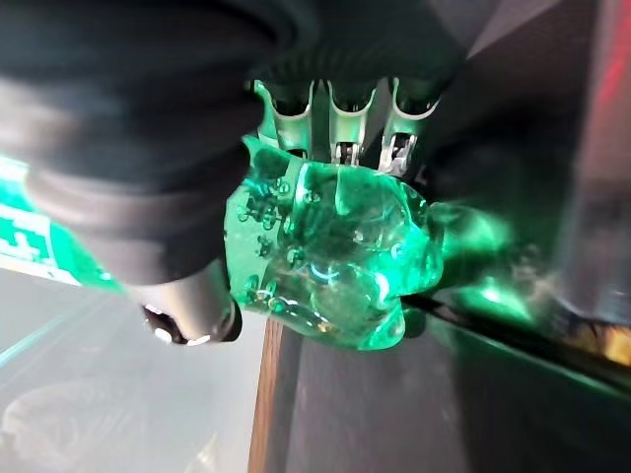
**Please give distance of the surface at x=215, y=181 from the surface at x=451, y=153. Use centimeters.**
About 12.4 cm.

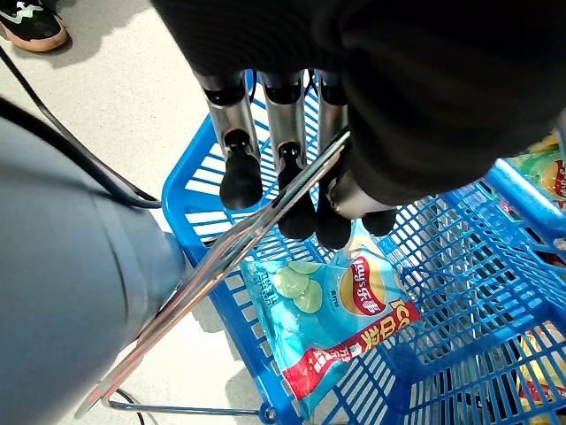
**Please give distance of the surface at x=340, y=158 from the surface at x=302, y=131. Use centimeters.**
About 3.4 cm.

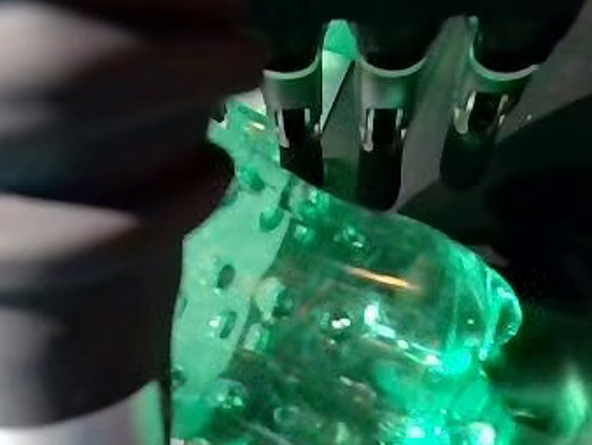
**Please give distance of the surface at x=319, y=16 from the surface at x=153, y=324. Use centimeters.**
About 5.7 cm.

